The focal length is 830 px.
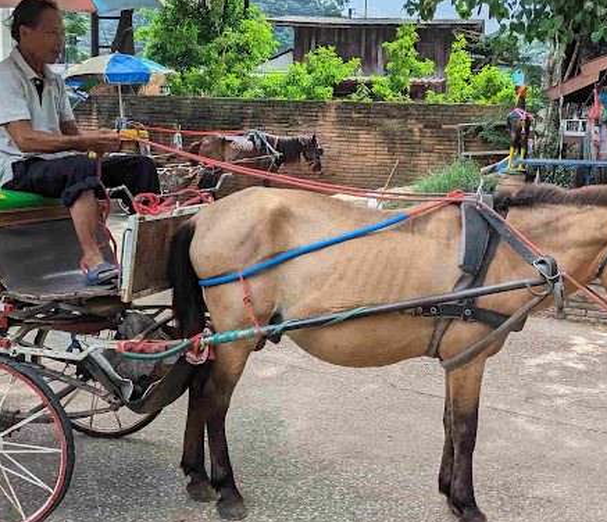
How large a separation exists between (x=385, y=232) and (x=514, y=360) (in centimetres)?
332

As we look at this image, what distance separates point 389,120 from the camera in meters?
14.7

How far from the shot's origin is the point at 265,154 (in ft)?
45.2

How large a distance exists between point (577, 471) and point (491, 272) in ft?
5.27

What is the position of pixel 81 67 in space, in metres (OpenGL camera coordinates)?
(-4.24, 3.71, -15.90)

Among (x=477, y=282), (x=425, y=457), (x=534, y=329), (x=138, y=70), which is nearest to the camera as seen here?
(x=477, y=282)

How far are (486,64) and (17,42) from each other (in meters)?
19.9

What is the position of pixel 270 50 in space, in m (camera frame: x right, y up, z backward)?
(-0.87, 5.52, -21.64)

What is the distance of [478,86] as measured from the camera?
19422 mm

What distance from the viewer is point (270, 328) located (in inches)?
150

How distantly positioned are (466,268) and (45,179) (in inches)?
78.0

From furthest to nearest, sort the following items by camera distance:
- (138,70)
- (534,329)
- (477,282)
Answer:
1. (138,70)
2. (534,329)
3. (477,282)

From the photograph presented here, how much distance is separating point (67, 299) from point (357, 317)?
134 cm

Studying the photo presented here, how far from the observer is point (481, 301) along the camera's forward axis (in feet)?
12.2

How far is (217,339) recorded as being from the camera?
384cm

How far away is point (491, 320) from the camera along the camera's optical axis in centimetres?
373

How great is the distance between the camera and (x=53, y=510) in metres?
3.75

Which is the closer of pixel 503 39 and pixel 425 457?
pixel 425 457

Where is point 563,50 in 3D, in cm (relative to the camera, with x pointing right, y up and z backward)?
(322, 261, -1009)

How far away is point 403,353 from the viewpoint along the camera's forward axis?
3918 mm

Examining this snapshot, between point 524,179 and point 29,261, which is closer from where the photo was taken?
point 29,261

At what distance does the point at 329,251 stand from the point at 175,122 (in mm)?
12850

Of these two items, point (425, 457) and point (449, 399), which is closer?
point (449, 399)
